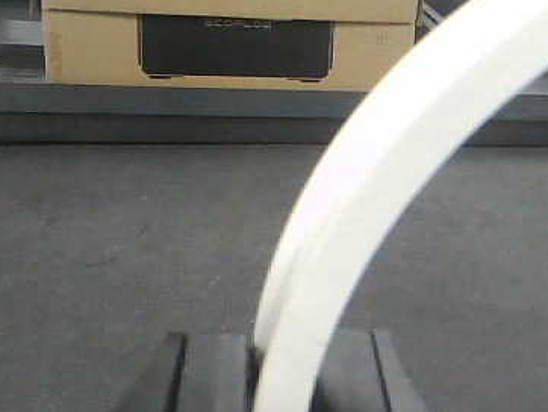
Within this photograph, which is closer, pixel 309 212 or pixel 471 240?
pixel 309 212

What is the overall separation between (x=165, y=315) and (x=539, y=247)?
39.9cm

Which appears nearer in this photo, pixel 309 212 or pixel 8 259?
pixel 309 212

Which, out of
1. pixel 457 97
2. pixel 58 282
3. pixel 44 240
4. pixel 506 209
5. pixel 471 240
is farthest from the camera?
pixel 506 209

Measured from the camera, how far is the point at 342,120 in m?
0.96

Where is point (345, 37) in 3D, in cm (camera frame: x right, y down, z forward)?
(9.0, -21.2, 92.7)

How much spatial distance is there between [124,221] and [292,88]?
29.7cm

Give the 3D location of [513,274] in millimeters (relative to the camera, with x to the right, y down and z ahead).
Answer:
(234, 67, 741)

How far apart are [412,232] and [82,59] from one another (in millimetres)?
440

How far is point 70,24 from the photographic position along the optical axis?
0.87 m

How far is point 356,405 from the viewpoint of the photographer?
0.296 ft

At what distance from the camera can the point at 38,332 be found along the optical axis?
617 mm

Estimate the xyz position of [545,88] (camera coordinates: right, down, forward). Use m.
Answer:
(0.422, -0.183, 1.166)

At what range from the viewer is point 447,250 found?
76.9 cm

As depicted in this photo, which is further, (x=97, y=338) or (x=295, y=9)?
(x=295, y=9)

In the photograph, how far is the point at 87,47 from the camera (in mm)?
886

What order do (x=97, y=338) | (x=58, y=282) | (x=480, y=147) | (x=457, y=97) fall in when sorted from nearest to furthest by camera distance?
(x=457, y=97)
(x=97, y=338)
(x=58, y=282)
(x=480, y=147)

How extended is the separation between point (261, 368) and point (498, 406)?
0.54 meters

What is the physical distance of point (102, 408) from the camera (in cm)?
55.0

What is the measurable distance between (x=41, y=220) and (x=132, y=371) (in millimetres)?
250

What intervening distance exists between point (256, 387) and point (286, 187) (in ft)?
2.54

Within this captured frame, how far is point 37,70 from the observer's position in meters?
1.05

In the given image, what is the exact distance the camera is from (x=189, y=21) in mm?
891
